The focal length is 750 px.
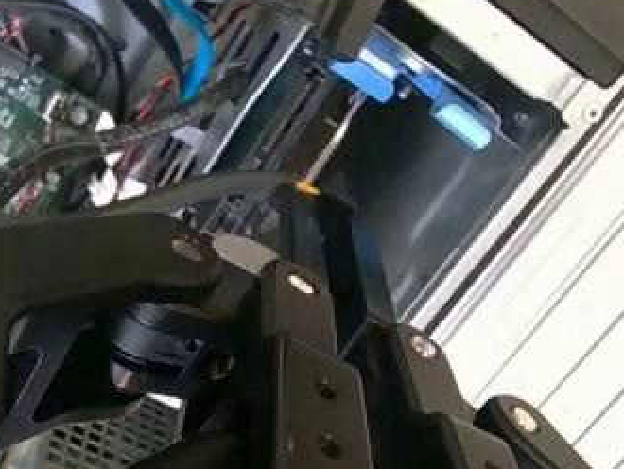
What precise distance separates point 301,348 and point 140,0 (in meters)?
0.146

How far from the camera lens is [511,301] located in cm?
40.8

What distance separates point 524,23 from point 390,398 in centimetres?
10.3

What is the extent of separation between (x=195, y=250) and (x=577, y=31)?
0.114m

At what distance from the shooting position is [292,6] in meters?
0.150

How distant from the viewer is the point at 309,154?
199 mm

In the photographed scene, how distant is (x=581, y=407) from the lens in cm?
44.3

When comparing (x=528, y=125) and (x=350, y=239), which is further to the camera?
(x=528, y=125)

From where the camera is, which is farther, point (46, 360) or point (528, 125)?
point (528, 125)

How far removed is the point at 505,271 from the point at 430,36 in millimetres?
237

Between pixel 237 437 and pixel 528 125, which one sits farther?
pixel 528 125

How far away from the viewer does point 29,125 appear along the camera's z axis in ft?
1.033

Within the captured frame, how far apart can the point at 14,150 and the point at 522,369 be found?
0.293 meters

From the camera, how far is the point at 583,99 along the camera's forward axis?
187 mm

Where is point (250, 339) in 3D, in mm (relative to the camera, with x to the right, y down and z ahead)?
(-9, 15, 108)

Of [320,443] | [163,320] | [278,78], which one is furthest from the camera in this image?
[278,78]

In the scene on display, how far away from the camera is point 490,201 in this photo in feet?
0.681

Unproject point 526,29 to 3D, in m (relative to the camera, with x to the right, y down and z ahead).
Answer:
(0.050, -0.048, 0.179)

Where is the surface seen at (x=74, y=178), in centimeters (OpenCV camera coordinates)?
(-9.2, -2.1, 28.8)

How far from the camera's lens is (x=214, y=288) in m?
0.115

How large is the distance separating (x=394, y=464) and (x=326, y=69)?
0.366 feet

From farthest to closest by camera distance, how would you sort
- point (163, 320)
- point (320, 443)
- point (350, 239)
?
point (350, 239), point (163, 320), point (320, 443)

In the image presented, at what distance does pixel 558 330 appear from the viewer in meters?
0.419
